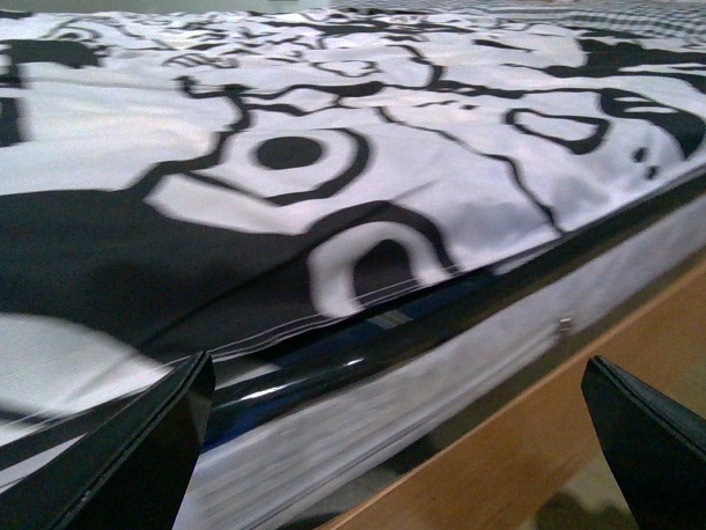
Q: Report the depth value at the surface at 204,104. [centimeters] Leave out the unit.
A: 30
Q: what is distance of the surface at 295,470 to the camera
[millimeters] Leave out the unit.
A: 190
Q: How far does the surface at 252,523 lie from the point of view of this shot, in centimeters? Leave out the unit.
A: 19
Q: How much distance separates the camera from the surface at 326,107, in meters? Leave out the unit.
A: 0.32
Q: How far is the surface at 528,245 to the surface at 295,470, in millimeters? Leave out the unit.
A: 152
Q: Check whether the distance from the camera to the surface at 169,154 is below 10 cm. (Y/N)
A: N
